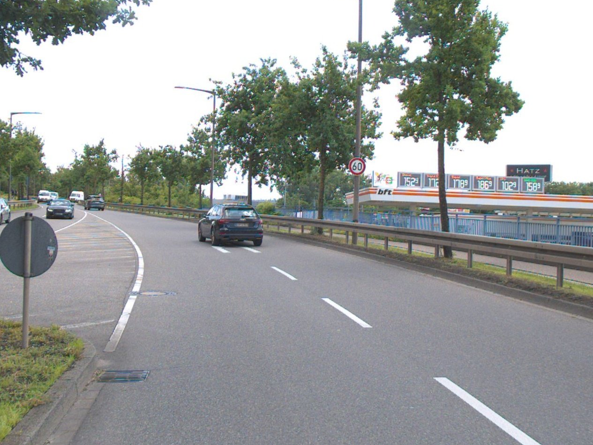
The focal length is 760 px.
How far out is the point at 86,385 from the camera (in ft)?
21.5

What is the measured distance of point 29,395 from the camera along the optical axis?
5714 mm

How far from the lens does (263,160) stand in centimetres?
4049

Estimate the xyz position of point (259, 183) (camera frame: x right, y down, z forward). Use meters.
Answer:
(-2.30, -2.30, 46.75)

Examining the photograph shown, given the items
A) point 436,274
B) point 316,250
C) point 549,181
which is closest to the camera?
point 436,274

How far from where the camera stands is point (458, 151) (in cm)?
1968

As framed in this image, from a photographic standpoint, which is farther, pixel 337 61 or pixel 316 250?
pixel 337 61

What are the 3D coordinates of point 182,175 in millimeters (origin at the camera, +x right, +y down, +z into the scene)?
(-10508, -4115, 69177)

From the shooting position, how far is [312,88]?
30.7m

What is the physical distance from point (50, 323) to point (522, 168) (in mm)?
50273

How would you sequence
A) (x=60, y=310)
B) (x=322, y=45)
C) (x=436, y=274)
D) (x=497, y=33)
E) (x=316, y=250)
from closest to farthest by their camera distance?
1. (x=60, y=310)
2. (x=436, y=274)
3. (x=497, y=33)
4. (x=316, y=250)
5. (x=322, y=45)

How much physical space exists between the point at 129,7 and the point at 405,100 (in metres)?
11.6

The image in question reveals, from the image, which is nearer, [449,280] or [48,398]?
[48,398]

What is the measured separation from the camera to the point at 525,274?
642 inches

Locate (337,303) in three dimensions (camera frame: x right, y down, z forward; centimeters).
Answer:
(68, 127, 1257)

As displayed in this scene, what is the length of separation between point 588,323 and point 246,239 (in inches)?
646

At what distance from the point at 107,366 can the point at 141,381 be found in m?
0.88

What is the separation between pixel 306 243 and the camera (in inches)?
1148

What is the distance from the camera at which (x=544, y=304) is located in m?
12.2

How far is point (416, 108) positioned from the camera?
1981cm

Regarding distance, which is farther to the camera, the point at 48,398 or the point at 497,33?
the point at 497,33

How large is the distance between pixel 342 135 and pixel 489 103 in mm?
10563

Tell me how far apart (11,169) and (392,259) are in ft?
204
